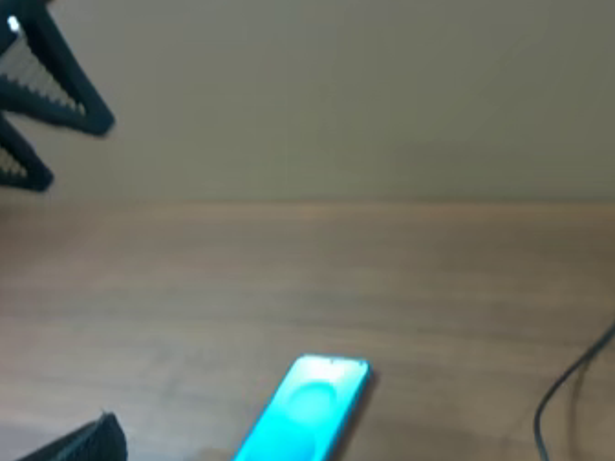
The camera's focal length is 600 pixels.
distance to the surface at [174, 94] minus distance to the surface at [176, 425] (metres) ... 0.303
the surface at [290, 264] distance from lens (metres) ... 0.655
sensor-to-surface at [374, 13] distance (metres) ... 0.618
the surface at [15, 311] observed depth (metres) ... 0.722
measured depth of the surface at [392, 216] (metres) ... 0.692
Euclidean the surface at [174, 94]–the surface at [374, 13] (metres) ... 0.293
